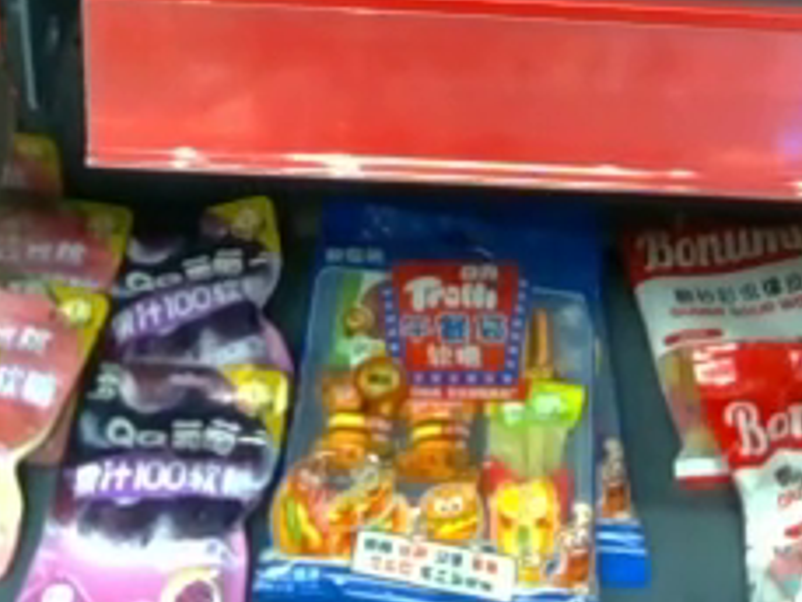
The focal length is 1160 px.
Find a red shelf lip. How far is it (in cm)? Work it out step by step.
Location: (663, 54)
Edge pixels: (786, 199), (796, 7)
Span in the image = sqrt((796 - 786)^2 + (199 - 7)^2) = 192 px
Real span ≈ 3.5 cm
Distance from the camera = focal length * real span / span in the image = 1160 * 3.5 / 192 = 21.1 cm
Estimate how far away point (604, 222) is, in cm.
60.2
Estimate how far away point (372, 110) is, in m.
0.21
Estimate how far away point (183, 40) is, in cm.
20.4
